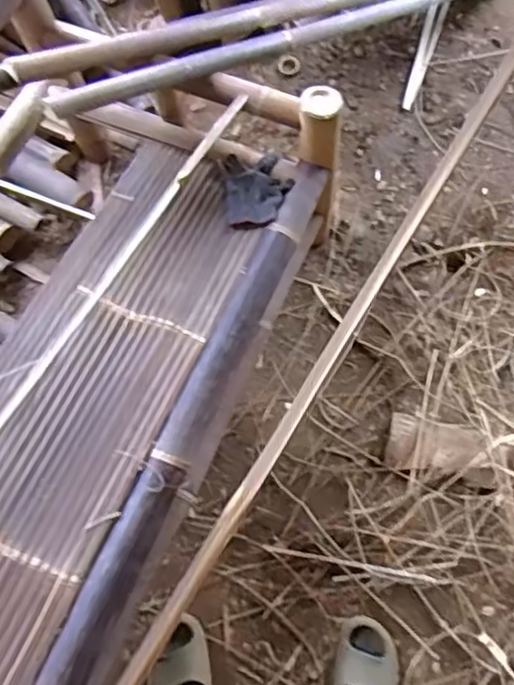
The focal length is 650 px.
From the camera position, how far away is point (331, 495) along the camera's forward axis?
1.39 m

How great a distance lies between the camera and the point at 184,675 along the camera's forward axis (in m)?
1.28

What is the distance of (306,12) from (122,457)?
104.2cm

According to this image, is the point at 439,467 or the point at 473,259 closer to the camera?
the point at 439,467

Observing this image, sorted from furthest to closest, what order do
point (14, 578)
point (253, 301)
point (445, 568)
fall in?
point (445, 568) → point (253, 301) → point (14, 578)

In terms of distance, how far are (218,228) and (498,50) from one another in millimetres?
1074

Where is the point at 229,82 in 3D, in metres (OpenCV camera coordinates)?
(-0.054, -0.506, 1.202)

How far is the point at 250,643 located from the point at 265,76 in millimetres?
1376

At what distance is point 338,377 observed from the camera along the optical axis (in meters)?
1.50

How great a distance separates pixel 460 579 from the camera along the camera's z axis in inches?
51.72

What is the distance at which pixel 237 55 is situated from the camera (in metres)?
1.22

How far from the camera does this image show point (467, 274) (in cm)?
153.5

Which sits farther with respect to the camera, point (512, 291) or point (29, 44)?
point (512, 291)

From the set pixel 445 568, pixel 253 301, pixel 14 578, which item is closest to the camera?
pixel 14 578

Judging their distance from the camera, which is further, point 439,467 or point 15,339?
point 439,467

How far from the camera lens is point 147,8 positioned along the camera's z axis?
6.003 ft

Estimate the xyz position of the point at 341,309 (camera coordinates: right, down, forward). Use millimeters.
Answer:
(200, -83, 1523)

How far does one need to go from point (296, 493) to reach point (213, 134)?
74.4 centimetres

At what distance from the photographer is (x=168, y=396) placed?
1.14m

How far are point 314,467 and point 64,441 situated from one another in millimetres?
528

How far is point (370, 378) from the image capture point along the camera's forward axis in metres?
1.46

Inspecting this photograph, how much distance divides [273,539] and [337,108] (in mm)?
851

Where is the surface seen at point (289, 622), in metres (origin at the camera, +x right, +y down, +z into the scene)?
(0.067, 0.519, 1.337)
